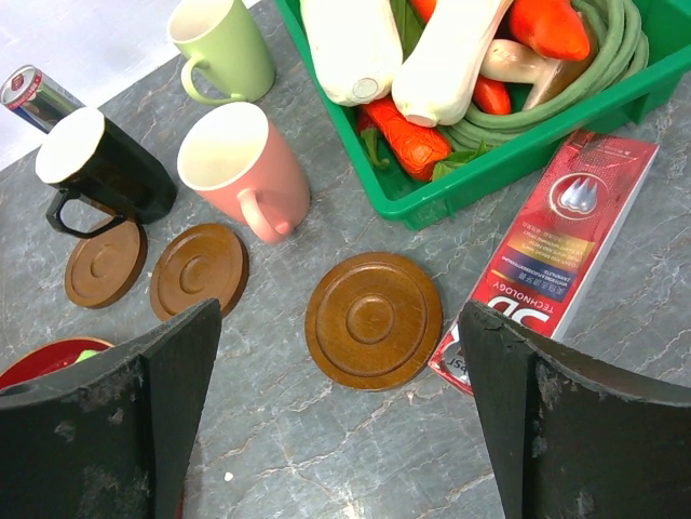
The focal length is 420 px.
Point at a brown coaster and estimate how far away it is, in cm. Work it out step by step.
Pixel: (373, 323)
Edges: (306, 321), (442, 321)
Apparent size = 442 - 306 = 136 px
True size ≈ 10.8 cm
Depth = focal length * true size / apparent size = 420 * 10.8 / 136 = 33.4 cm
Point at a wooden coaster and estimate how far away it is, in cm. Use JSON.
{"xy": [106, 262], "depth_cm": 46.9}
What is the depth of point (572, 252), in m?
0.26
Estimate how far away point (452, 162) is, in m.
0.33
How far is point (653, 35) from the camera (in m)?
0.30
